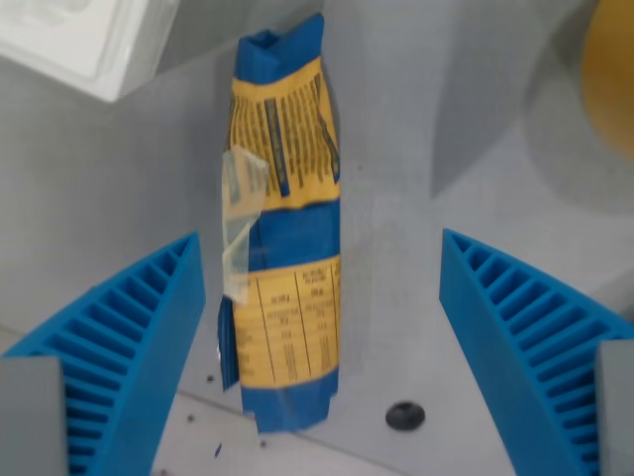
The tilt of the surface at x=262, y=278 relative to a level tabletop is 4 deg.
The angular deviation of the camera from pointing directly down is 25 deg.
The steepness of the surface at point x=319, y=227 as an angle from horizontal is 23 deg.
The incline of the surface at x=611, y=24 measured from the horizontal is 86 deg.
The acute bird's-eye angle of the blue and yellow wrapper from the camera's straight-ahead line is 0 deg.
